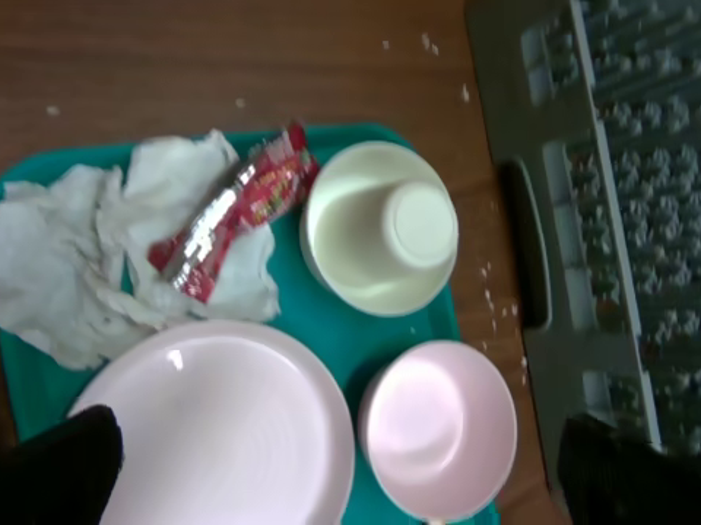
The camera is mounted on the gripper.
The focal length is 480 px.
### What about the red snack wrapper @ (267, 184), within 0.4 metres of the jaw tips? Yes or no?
yes

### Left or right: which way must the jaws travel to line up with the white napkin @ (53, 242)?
left

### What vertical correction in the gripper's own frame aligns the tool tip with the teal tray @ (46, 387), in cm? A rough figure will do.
11 centimetres down

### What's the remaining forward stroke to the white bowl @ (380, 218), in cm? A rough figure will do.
20 centimetres

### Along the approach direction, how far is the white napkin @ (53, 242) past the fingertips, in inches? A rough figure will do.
7 inches

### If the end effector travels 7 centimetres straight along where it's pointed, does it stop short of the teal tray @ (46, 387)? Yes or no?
yes

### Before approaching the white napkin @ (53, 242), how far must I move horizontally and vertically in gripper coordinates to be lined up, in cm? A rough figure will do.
16 centimetres left and 3 centimetres down

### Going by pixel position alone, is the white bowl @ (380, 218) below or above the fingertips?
above

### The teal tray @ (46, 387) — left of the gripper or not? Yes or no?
yes

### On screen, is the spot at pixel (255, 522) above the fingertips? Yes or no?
no

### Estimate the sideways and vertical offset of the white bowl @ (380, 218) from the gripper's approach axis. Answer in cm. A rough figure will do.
2 centimetres right and 3 centimetres down

